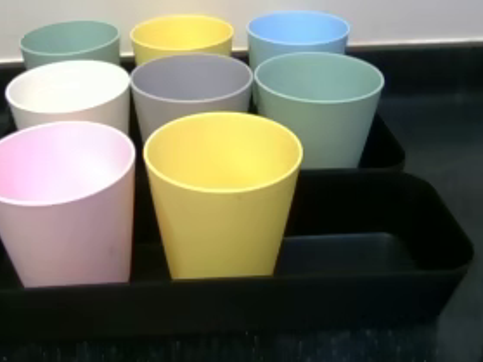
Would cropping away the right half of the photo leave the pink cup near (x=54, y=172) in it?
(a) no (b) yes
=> b
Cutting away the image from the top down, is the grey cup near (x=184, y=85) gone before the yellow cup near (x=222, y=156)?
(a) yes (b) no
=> a
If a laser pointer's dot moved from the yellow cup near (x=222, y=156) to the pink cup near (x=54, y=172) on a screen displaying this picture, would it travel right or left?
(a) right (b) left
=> b
